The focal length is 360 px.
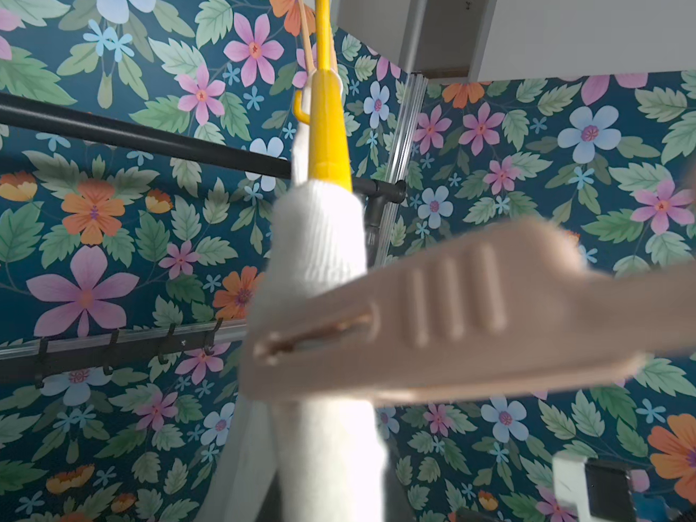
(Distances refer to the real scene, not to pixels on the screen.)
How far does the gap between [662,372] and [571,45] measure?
20.38 inches

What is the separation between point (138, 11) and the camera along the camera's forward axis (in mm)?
421

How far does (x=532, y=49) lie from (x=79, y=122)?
74.4cm

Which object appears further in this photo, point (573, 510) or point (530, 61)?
point (530, 61)

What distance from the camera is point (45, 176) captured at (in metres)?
0.41

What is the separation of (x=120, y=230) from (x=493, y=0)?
0.81m

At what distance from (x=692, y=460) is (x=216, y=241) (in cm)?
74.7

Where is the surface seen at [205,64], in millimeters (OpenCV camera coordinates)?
(-203, -262, 490)

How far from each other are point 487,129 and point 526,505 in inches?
25.49

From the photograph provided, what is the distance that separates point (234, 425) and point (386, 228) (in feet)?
2.48

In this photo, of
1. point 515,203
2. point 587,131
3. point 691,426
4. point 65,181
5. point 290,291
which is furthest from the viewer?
point 515,203

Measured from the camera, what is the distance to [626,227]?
541 mm

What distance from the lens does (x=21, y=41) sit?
1.196 feet

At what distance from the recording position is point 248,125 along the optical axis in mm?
556

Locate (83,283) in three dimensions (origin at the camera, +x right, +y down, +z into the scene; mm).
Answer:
(-356, 28, 470)

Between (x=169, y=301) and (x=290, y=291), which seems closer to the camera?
(x=290, y=291)

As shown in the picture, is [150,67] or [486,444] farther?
[486,444]

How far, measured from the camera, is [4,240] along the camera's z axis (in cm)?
40.1

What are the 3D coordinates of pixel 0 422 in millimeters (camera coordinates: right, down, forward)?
(-452, 196, 457)

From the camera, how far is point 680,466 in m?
0.51

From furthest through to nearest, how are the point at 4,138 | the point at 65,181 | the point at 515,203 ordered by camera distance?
the point at 515,203
the point at 65,181
the point at 4,138

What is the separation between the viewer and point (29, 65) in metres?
0.37

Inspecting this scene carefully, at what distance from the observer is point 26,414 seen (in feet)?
1.55
